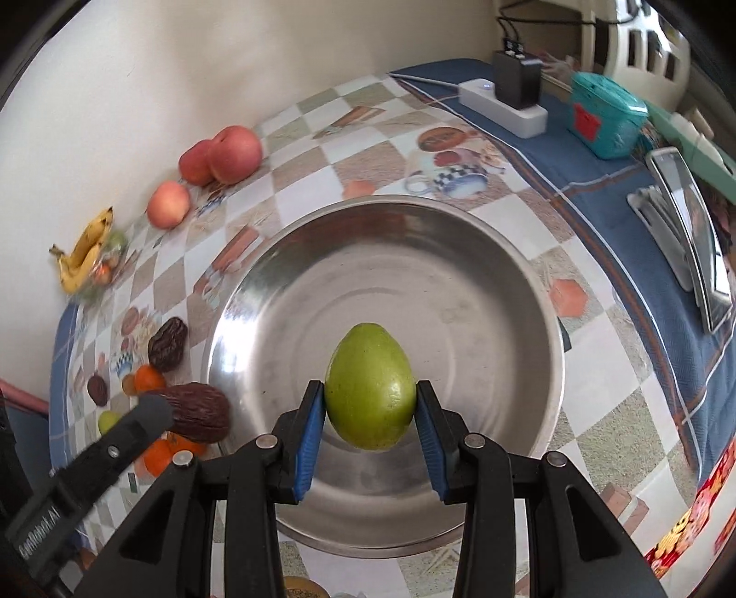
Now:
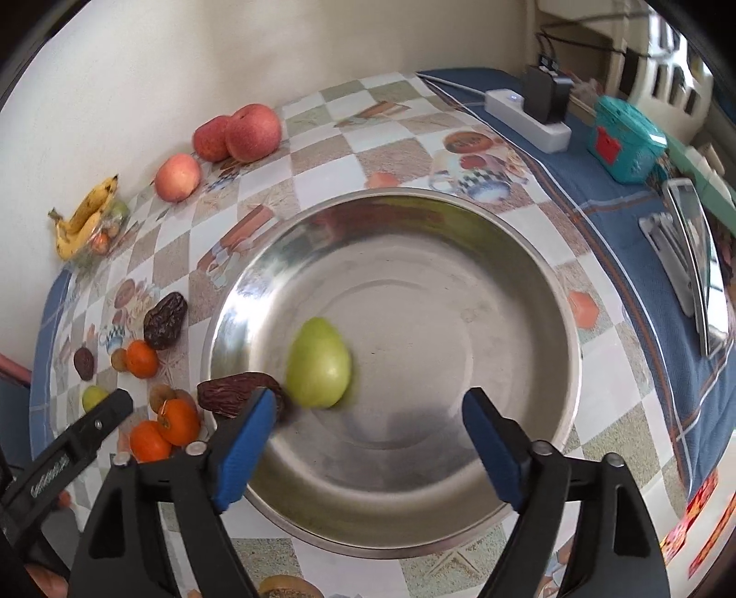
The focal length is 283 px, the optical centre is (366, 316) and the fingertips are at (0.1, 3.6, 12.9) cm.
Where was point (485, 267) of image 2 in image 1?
[462, 265]
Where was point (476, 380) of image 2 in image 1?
[460, 380]
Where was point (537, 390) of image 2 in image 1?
[521, 385]
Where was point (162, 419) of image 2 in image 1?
[170, 437]
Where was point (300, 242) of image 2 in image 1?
[282, 260]
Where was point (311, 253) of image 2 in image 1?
[294, 269]
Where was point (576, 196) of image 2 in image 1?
[556, 180]
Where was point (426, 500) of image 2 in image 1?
[416, 501]
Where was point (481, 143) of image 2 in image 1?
[455, 138]
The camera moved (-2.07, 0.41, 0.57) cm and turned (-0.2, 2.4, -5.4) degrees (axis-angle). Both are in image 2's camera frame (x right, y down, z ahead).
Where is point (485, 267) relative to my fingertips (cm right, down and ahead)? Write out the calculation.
In image 1: (462, 265)
Lens distortion: too large to triangulate
Depth by eye ≈ 18.2 cm
Right of the camera ≈ 8.2 cm
Down from the camera ≈ -3.4 cm
From the fingertips = (right, down, depth) - fingertips = (8.2, -3.4, 18.2) - (0.1, 3.6, 12.9) = (8.1, -7.0, 5.3) cm
Between the fingers? no
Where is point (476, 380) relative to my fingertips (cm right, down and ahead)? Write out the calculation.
In image 1: (460, 380)
Lens distortion: too large to triangulate
Depth by eye ≈ 16.3 cm
Right of the camera ≈ 6.8 cm
Down from the camera ≈ 4.0 cm
From the fingertips = (right, down, depth) - fingertips = (6.8, 4.0, 16.3) - (0.1, 3.6, 12.9) = (6.7, 0.4, 3.4) cm
Between the fingers? no
